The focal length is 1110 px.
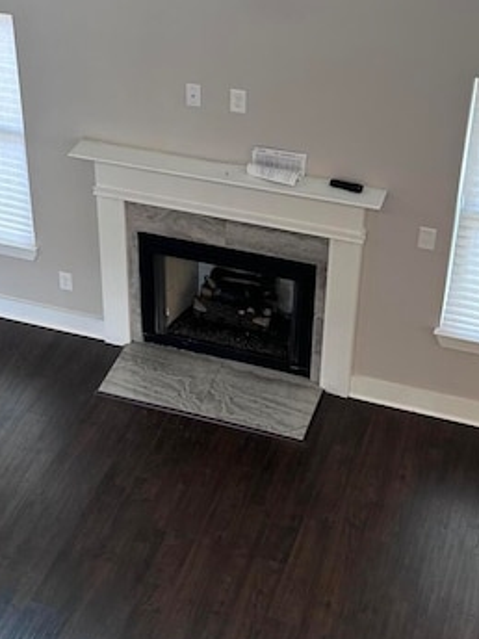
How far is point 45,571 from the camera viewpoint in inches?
224

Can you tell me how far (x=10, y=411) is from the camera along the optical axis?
665 centimetres

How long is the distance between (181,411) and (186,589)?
1297mm

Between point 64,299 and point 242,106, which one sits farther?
point 64,299

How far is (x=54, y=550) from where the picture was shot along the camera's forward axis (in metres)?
5.79

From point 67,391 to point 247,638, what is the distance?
2.07 m

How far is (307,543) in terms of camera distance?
5899 millimetres

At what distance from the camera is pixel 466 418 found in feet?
21.7

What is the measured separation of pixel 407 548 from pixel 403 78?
242 centimetres

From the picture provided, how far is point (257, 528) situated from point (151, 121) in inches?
91.9

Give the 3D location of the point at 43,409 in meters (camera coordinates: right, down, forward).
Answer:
(-1.19, 0.54, 6.67)

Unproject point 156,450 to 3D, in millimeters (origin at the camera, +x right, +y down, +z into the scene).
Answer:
(-480, 749, 6404)

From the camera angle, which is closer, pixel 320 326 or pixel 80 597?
pixel 80 597

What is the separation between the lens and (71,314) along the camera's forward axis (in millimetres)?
7209

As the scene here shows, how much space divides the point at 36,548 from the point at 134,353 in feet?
5.34

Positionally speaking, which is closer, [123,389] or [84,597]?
[84,597]

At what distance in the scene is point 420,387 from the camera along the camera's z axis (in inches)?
261

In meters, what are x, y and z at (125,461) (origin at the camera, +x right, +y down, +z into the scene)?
(-0.65, 0.80, 6.33)

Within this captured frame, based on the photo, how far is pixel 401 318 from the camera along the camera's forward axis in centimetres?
642

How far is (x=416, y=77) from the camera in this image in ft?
18.5

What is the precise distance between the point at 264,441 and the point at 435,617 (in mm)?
1448
